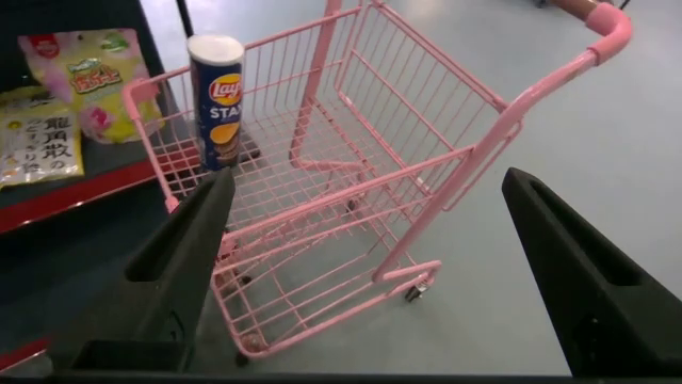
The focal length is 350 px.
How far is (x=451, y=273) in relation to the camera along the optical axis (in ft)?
3.746

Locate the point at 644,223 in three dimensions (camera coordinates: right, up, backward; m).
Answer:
(1.211, -0.102, -1.377)

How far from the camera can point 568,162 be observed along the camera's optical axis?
5.018ft

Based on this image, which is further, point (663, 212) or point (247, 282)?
point (663, 212)

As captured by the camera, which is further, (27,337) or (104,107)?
(27,337)

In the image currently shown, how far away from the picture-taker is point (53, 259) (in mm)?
929

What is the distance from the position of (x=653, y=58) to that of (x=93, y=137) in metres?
2.913

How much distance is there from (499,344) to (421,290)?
278mm

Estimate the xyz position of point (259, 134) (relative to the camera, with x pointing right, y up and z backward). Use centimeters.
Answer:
(-32.0, 25.4, -145.4)

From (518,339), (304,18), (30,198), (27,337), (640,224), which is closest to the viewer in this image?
(30,198)

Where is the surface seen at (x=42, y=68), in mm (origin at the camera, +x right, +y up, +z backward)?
(-486, 212, -581)

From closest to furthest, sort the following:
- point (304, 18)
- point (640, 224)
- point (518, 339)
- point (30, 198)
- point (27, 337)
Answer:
1. point (30, 198)
2. point (27, 337)
3. point (518, 339)
4. point (640, 224)
5. point (304, 18)

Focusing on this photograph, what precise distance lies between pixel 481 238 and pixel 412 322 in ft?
1.308

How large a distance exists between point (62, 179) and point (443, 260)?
102.9 centimetres

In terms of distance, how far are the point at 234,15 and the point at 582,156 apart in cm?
185.8

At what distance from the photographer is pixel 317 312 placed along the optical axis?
1.018 meters

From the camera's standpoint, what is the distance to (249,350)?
904 millimetres

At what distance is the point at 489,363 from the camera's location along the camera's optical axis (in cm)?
100.9

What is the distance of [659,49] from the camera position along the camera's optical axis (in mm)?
2208

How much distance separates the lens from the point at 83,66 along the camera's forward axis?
23.38 inches

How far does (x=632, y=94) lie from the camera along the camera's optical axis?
1.885 m

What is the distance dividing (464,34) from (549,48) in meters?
0.528

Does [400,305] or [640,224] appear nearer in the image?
[400,305]
